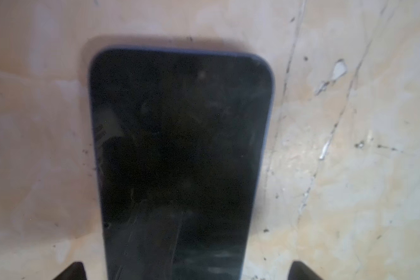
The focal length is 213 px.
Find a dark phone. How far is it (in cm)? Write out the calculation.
Position in the image: (181, 190)
Endpoints: (98, 184), (257, 187)
Apparent size = sqrt((257 - 98)^2 + (187 - 184)^2) = 159 px
Real size ≈ 7.2 cm
Depth = focal length * real size / apparent size = 213 * 7.2 / 159 = 9.6 cm
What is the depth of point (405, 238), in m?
0.118
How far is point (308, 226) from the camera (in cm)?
11.5
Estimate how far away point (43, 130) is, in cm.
9.6
